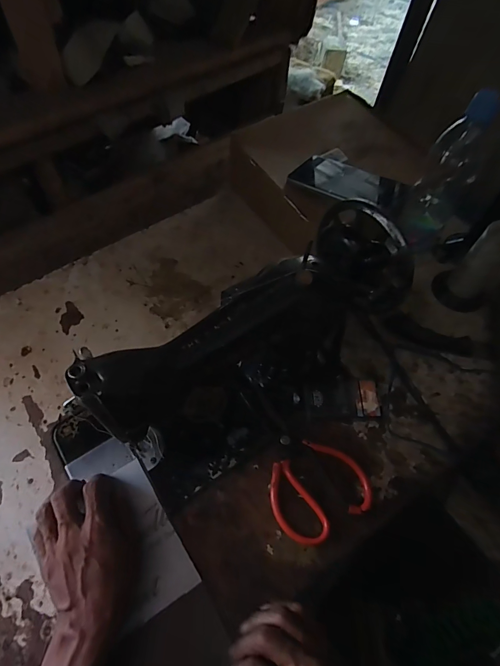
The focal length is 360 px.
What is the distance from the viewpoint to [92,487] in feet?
1.19

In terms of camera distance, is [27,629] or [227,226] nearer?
[27,629]

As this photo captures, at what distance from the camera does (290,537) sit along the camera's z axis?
390mm

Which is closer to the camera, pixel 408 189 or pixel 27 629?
pixel 27 629

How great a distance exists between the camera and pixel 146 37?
634mm

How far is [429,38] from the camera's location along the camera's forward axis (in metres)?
0.73

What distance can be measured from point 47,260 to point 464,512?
80.0cm

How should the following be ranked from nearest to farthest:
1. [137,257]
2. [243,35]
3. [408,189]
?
[408,189] → [137,257] → [243,35]

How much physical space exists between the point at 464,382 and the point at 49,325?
60.1 centimetres

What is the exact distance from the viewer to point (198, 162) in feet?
2.47

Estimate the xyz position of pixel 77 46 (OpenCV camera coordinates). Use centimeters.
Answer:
(-25.4, -41.3, 55.2)

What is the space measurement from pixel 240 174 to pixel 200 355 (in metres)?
0.40

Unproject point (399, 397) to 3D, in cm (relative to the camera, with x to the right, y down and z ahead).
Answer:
(20.0, 9.0, 48.6)

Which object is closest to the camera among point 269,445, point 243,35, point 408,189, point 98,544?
point 98,544

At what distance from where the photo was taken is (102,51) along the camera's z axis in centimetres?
58.2

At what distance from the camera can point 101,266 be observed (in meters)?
0.59

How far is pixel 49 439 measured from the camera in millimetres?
439

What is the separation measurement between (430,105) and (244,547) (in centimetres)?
83.6

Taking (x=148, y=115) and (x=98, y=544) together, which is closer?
(x=98, y=544)

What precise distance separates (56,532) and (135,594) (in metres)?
0.11

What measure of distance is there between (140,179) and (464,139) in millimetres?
511

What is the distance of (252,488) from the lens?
1.380 ft

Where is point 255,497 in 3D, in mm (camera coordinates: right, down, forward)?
(6, 198, 415)
